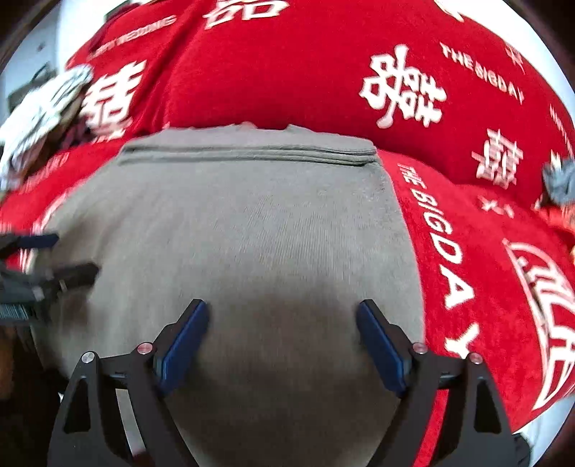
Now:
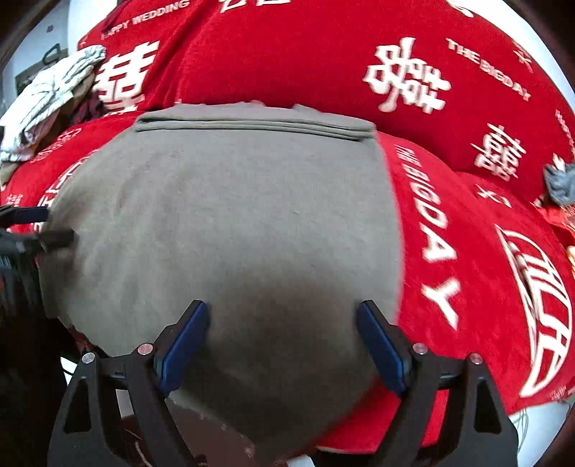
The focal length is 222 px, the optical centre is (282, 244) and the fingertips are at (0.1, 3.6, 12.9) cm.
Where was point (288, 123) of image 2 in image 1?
[283, 150]
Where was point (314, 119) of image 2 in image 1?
[312, 144]
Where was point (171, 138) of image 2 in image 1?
[158, 170]
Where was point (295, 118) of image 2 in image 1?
[290, 144]
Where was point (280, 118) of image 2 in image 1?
[274, 144]
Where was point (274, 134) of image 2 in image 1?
[269, 163]
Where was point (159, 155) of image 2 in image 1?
[146, 188]
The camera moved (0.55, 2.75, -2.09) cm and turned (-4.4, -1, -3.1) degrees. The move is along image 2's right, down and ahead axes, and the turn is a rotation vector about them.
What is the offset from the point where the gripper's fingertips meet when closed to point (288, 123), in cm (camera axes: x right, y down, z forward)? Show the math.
Same point in image 1: (283, 150)
Lens distortion: too large to triangulate
Estimated depth ~ 25.5 cm
Right of the camera ~ 0.8 cm
Down from the camera ~ -15.7 cm
Offset = (right, down, depth) - fingertips = (0.8, -15.7, 25.5) - (0.1, 3.6, 12.9) = (0.7, -19.3, 12.6) cm
If I closed now, would that point be between the fingertips? no
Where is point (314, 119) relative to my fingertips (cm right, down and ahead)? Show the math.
Same point in image 1: (312, 144)
Lens distortion: too large to triangulate
Estimated depth ~ 26.4 cm
Right of the camera ~ 4.4 cm
Down from the camera ~ -17.1 cm
Offset = (right, down, depth) - fingertips = (4.4, -17.1, 26.4) - (0.1, 3.6, 12.9) = (4.3, -20.7, 13.5) cm
If I closed now, would that point be between the fingertips? no
